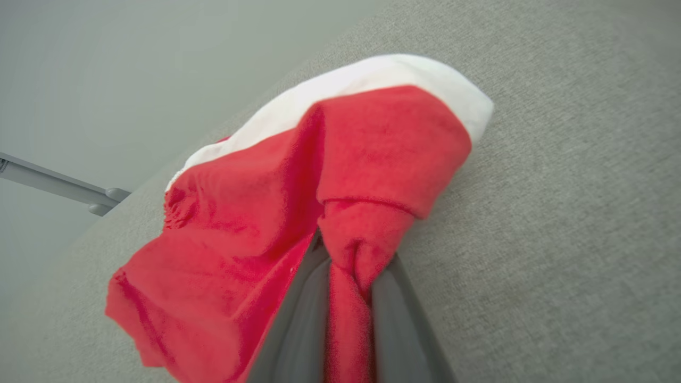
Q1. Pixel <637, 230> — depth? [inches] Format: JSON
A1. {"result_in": 3.7}

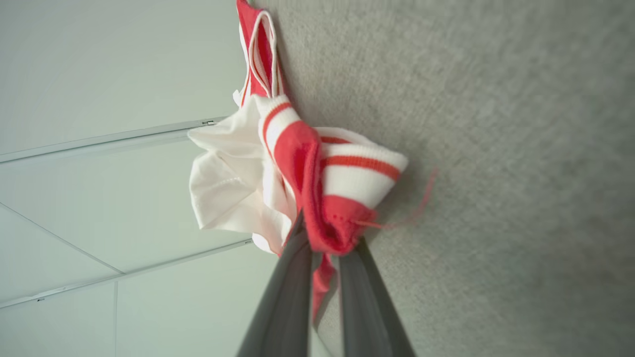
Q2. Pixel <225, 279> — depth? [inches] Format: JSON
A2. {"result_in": 44.6}

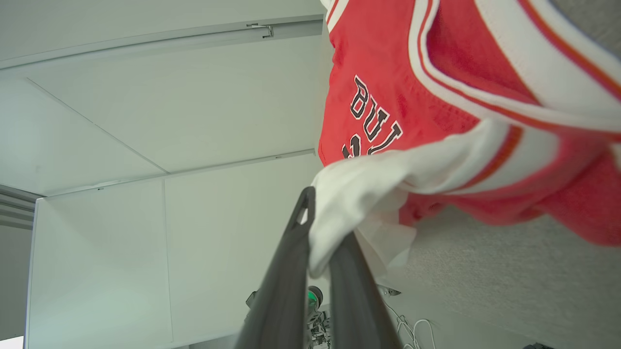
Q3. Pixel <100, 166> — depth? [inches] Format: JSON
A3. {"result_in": 37.5}

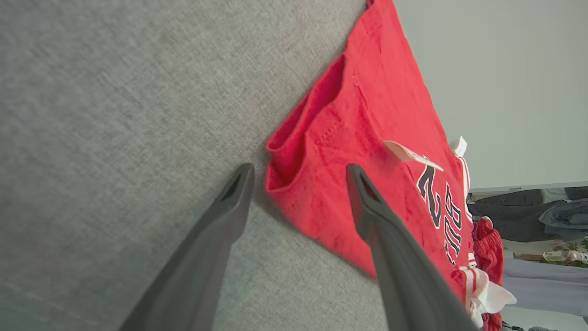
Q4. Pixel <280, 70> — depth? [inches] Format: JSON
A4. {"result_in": 4.3}

